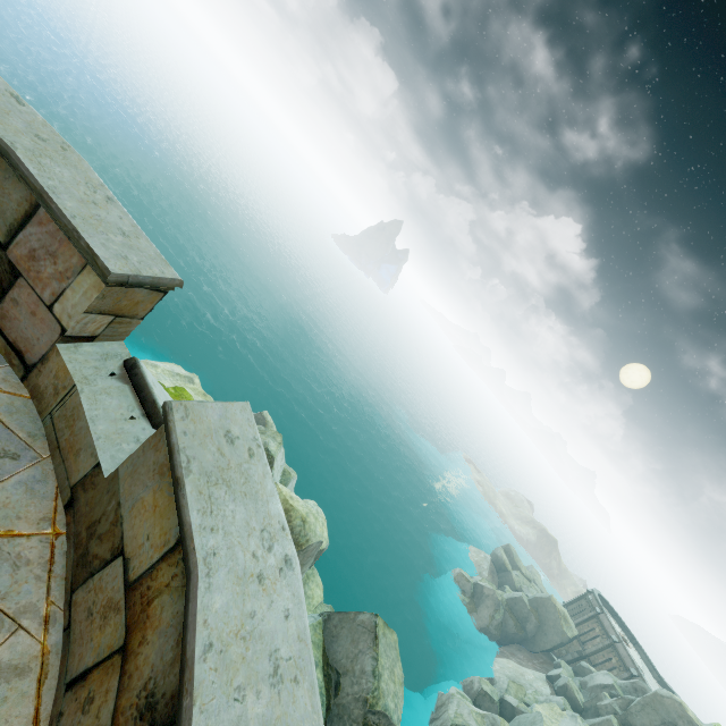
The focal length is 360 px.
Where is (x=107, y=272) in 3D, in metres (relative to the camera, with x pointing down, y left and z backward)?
(-0.70, 1.99, -2.83)

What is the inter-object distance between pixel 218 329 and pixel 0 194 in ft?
168

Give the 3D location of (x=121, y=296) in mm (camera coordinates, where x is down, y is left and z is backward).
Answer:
(-574, 2084, -3139)

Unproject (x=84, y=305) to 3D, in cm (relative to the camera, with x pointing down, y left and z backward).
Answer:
(-47, 230, -300)

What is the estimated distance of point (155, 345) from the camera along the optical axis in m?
36.4

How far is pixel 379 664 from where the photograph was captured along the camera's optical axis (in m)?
15.1

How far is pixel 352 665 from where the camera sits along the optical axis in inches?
593

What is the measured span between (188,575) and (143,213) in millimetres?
69066

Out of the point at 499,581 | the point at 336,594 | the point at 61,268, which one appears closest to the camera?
the point at 61,268

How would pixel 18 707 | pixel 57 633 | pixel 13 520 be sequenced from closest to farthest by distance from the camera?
pixel 18 707, pixel 57 633, pixel 13 520

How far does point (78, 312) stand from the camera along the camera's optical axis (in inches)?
119

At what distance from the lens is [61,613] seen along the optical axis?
8.06 feet

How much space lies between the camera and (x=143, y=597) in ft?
6.79

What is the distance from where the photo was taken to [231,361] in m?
47.9

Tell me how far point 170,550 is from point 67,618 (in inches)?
44.3

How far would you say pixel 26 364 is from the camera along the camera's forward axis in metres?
3.22

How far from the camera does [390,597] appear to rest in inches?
1786

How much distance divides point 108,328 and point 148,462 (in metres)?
1.60

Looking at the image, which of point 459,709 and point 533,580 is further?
point 533,580

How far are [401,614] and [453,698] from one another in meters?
16.9

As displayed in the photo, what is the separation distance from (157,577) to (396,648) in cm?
1970

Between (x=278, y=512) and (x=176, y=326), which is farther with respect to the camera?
(x=176, y=326)

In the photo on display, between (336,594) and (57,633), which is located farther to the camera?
(336,594)
